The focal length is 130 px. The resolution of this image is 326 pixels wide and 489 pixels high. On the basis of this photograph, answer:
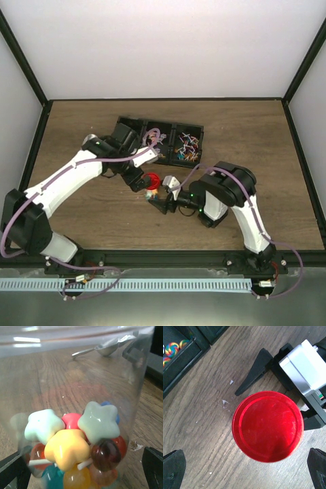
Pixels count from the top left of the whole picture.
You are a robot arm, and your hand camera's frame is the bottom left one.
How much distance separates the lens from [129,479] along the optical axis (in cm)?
10.2

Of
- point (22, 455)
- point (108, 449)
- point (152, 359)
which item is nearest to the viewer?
point (108, 449)

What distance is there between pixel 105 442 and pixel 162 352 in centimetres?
28.4

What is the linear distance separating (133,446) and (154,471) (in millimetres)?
47

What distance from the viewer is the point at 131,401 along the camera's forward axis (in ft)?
0.633

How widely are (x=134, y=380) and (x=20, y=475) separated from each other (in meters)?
0.210

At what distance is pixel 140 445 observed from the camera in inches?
4.95

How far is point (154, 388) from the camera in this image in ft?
0.678

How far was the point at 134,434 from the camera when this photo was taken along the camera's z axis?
136mm

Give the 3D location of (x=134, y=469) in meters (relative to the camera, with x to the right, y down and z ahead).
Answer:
(0.044, 0.051, 0.107)

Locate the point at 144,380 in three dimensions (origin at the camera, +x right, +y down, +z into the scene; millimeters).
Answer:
(111, -48, 231)

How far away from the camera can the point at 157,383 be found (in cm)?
21.6

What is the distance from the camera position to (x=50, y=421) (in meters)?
0.063

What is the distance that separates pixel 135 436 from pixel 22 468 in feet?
0.349

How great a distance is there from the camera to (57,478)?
0.195 feet

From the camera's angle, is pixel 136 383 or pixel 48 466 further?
pixel 136 383

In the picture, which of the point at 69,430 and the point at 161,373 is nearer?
the point at 69,430

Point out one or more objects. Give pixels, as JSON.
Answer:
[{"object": "clear plastic jar", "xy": [7, 393]}, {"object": "silvery metal scoop", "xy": [104, 349]}]
